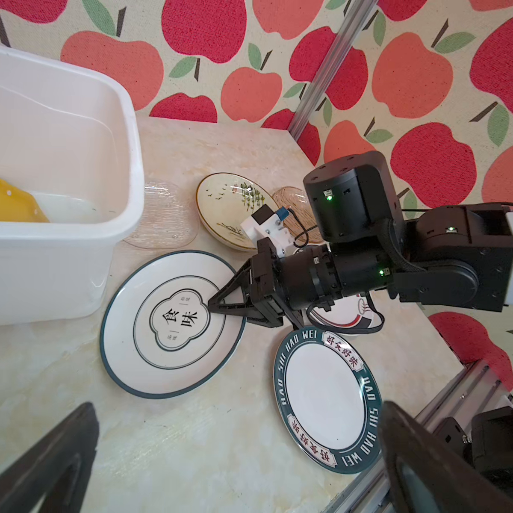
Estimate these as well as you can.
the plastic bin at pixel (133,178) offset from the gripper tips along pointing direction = 0.20 m
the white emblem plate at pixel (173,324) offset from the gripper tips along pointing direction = 0.24 m
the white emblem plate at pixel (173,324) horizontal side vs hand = left
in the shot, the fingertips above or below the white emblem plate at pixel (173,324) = below
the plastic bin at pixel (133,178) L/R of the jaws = left
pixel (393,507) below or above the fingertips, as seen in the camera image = below
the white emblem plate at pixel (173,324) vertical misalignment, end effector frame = 0.16 m down
